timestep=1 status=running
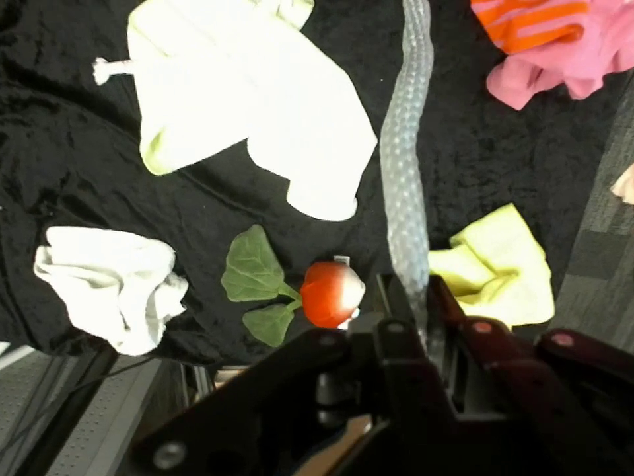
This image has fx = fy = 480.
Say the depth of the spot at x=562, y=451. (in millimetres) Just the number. 75
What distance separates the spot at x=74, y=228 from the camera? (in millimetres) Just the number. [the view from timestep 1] 626
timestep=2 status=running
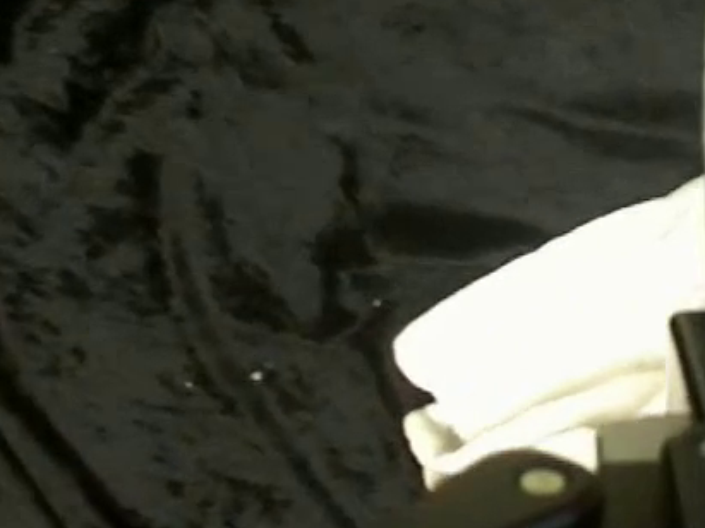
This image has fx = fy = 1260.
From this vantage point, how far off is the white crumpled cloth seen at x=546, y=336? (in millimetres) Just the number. 470
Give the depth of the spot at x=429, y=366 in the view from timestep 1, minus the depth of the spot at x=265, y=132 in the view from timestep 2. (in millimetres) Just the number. -374
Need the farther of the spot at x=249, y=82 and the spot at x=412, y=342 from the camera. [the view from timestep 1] spot at x=249, y=82
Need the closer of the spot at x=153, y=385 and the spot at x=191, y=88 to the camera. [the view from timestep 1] spot at x=191, y=88
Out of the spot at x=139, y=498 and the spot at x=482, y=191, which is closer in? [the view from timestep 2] spot at x=482, y=191
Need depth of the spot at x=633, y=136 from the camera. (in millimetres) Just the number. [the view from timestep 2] 435
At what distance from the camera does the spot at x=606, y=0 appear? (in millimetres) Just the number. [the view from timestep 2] 413
